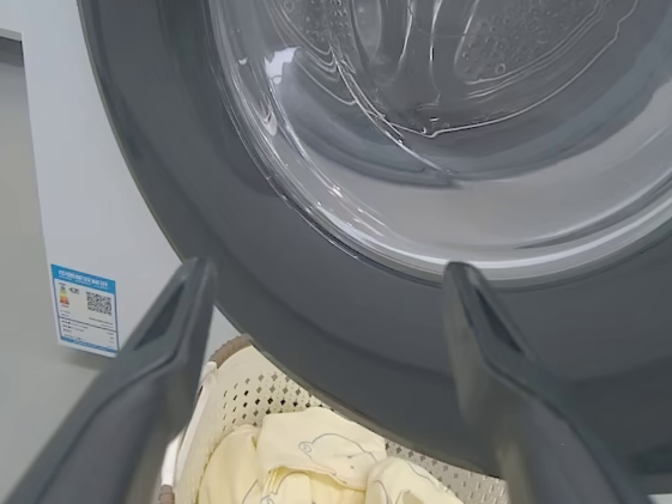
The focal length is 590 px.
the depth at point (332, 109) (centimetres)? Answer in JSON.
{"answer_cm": 43.3}

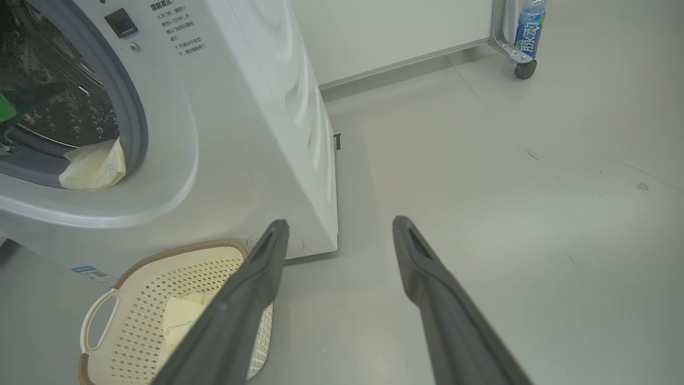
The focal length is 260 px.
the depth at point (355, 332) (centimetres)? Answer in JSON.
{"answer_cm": 43.2}

